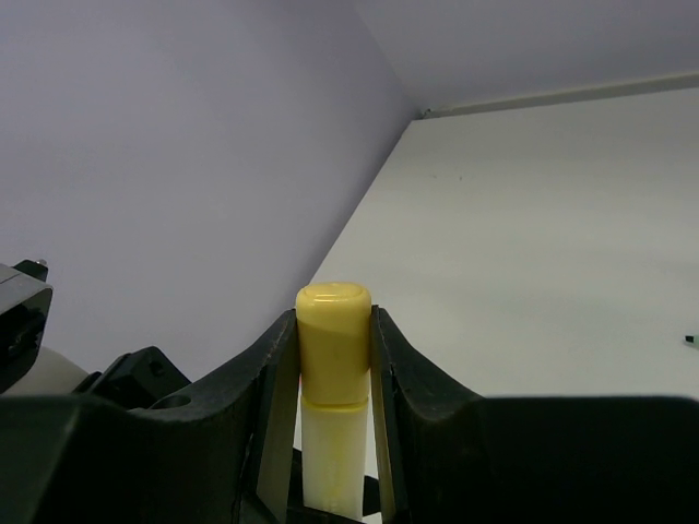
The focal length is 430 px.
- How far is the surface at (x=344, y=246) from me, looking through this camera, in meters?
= 0.709
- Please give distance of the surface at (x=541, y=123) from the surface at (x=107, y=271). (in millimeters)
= 607
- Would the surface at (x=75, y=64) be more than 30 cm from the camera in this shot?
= yes
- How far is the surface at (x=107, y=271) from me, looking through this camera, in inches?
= 21.4
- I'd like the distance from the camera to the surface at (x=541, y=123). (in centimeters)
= 59.1
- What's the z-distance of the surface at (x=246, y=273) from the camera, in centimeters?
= 66.5
